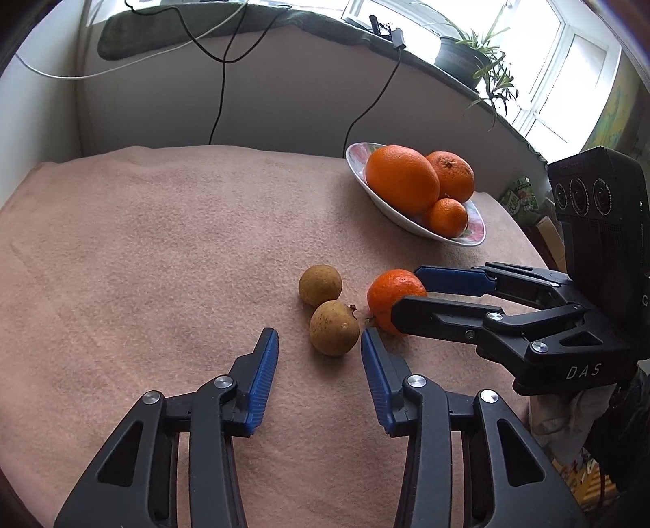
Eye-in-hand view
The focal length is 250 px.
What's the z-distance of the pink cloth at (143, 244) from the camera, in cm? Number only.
13.8
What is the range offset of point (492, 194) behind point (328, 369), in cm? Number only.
56.3
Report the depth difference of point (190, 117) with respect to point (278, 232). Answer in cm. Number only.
11.9
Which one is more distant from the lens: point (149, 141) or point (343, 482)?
point (149, 141)
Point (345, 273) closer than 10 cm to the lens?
no
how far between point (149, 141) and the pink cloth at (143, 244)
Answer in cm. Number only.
30.0
